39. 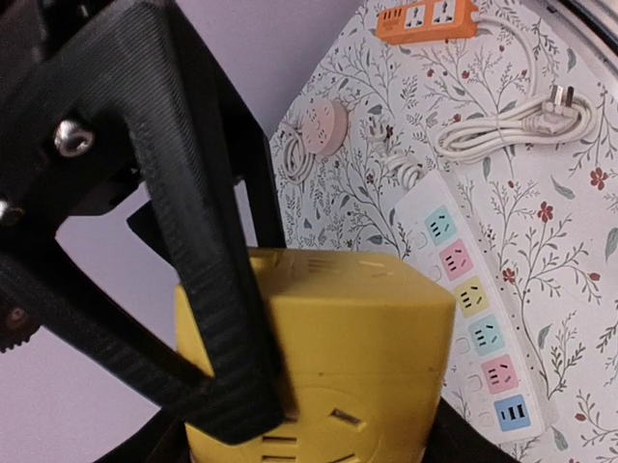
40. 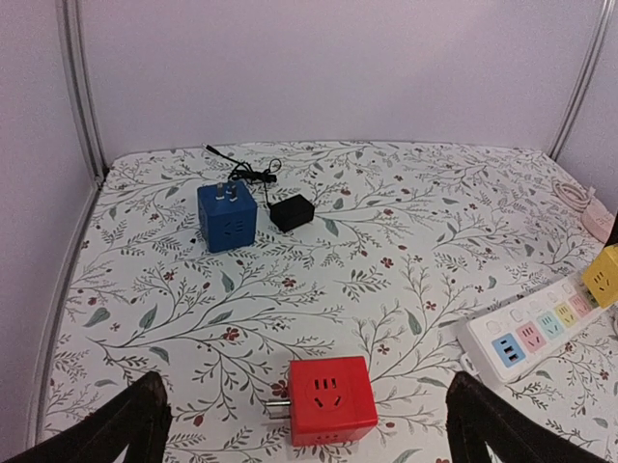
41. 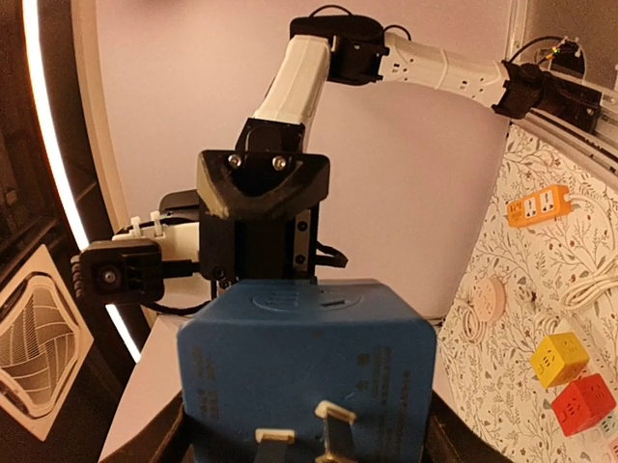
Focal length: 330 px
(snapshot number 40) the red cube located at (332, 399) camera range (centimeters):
21.3
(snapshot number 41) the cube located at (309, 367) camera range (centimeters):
6.7
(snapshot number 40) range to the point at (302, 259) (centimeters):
39.6
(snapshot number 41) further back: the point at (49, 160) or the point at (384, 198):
point at (49, 160)
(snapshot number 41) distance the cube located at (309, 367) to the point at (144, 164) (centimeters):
80.4
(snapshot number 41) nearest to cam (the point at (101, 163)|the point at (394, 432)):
point at (394, 432)
